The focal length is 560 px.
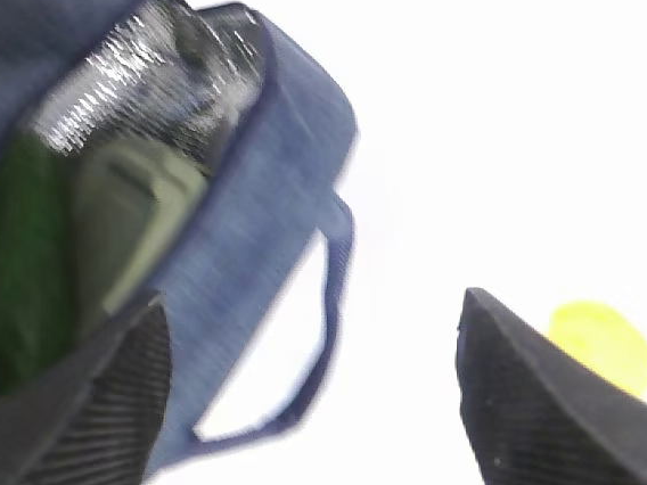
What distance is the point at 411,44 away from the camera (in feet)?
1.17

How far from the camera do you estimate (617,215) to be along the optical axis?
1.092 ft

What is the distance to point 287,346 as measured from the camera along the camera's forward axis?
0.36 meters

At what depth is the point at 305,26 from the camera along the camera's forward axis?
1.208ft

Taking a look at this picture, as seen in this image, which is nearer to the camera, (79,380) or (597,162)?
(79,380)

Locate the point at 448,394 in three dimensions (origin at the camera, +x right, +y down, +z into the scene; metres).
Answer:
(0.075, 0.091, 0.345)

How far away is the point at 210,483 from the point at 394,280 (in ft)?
0.57

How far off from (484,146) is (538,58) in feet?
0.20

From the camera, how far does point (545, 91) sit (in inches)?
13.44

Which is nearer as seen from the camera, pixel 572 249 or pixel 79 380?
pixel 79 380

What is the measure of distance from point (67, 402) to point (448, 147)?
1.002 ft

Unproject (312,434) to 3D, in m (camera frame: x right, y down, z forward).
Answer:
(-0.007, 0.119, 0.357)

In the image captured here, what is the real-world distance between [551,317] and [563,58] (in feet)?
0.51

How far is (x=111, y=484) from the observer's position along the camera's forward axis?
9.1cm

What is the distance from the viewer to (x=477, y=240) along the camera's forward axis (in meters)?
0.34

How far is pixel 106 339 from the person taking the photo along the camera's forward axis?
0.10 metres

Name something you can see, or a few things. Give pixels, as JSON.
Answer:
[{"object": "lunch box", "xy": [136, 225]}, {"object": "dark green cucumber", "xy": [19, 271]}]
